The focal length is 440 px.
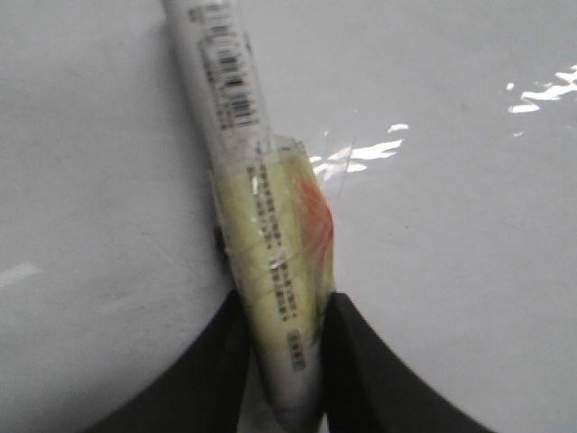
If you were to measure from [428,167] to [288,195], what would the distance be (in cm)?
5.2

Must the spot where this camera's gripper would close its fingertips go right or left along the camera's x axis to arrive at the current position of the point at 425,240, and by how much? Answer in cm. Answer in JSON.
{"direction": "right", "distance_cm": 4.0}

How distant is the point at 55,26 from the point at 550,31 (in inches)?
5.20

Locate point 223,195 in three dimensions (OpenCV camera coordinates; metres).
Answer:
(-0.014, -0.001, 0.093)

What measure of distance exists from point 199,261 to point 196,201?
16mm

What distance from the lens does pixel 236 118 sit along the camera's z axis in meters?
0.091

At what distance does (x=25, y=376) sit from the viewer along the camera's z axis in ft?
0.389

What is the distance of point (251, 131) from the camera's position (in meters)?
0.091

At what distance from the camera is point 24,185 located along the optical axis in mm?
112

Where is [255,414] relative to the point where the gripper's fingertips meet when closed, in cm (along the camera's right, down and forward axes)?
(-0.9, 2.8, 1.0)

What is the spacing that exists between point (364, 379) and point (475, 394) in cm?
8.4

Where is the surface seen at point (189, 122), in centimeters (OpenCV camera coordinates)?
(-2.6, -2.0, 11.5)

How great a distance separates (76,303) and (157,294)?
0.067ft

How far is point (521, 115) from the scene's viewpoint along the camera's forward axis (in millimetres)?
129

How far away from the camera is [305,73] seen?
118 millimetres

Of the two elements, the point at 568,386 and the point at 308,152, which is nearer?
the point at 308,152

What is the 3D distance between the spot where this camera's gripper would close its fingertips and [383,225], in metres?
0.039

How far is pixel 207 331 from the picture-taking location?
9.1 cm

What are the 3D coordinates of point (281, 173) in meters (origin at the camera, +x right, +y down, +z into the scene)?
(-0.002, -0.005, 0.094)

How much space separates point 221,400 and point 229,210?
0.120 ft

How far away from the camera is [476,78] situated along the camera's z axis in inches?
4.95

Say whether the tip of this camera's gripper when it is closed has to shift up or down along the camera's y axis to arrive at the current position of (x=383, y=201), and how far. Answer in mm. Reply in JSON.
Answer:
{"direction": "up", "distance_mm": 32}

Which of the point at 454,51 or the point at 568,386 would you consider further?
the point at 568,386

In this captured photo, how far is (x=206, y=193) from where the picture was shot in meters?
0.118
